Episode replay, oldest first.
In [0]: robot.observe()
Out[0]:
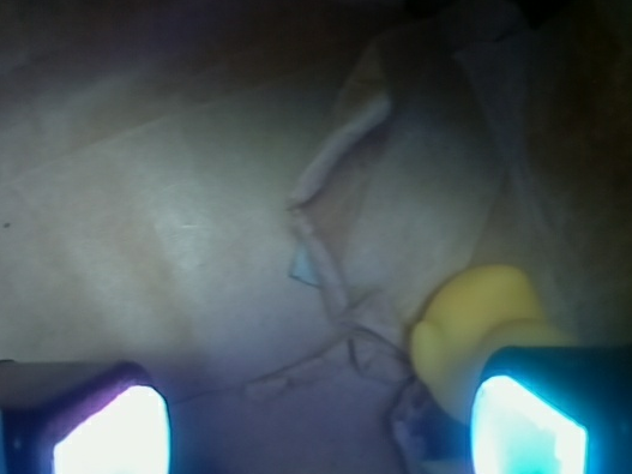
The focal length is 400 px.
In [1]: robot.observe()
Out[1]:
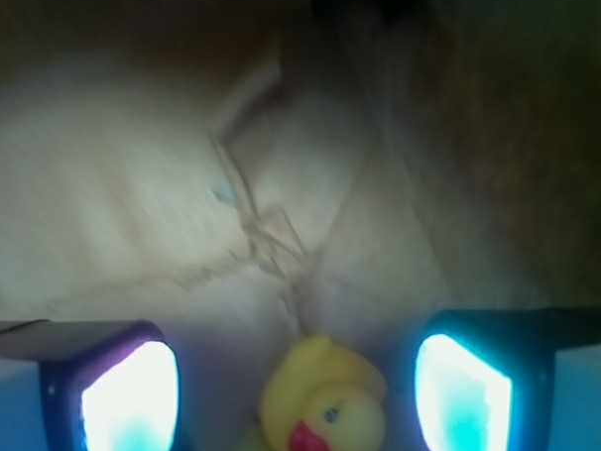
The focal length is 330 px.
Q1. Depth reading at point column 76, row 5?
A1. Depth: 9.9cm.

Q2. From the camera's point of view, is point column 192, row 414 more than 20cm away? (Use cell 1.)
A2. no

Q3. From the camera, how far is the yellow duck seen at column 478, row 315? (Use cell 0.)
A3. Somewhere near 8.4cm.

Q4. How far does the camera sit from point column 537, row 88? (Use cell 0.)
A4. Maybe 9.2cm.

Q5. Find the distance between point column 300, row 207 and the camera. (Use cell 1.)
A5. 10.8cm or so.

